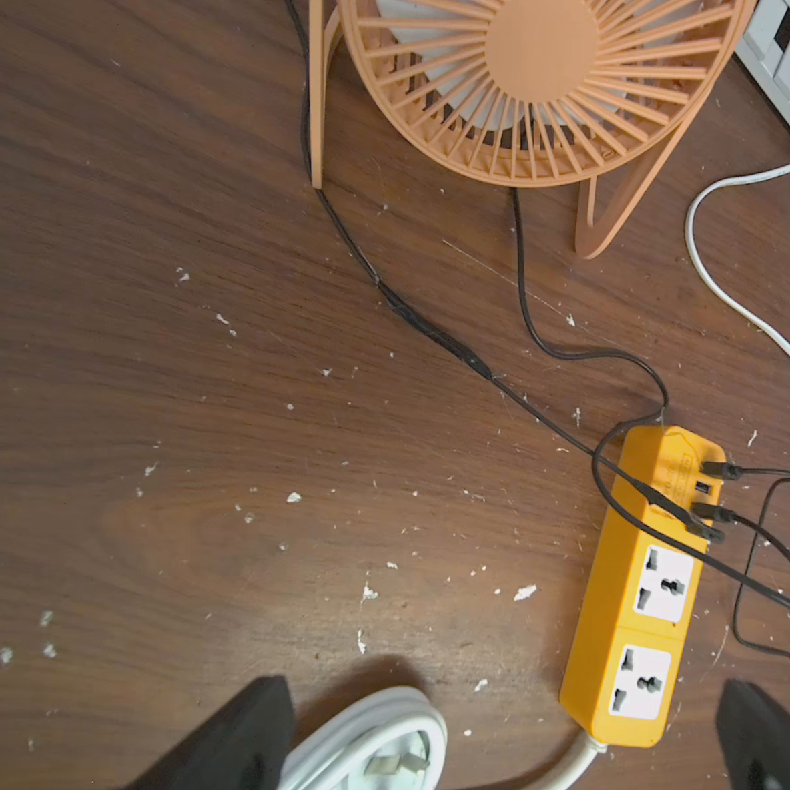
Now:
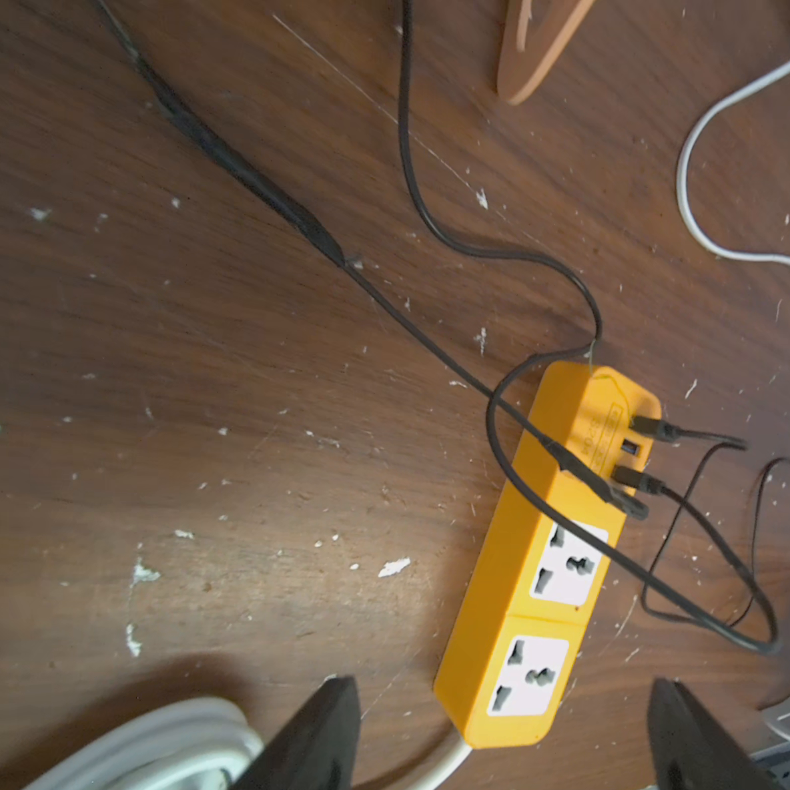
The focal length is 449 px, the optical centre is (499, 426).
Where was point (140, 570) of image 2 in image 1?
[367, 591]
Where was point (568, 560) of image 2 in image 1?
[662, 582]
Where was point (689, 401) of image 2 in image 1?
[752, 448]
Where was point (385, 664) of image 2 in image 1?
[521, 673]
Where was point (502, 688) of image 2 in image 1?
[619, 691]
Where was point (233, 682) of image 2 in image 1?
[419, 678]
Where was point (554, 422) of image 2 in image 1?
[638, 471]
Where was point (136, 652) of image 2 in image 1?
[362, 650]
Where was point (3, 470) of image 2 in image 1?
[305, 522]
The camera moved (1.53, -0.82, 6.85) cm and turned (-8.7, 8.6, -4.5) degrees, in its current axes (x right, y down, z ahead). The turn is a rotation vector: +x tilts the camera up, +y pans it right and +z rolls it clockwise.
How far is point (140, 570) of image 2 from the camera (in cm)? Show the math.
Match in image 1: (367, 591)
Lens distortion: small, but non-square pixels can throw off triangulation
Estimated depth ≈ 14.0 cm
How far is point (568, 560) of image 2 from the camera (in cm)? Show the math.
Match in image 1: (662, 582)
Lens distortion: small, but non-square pixels can throw off triangulation
Estimated depth ≈ 19.9 cm
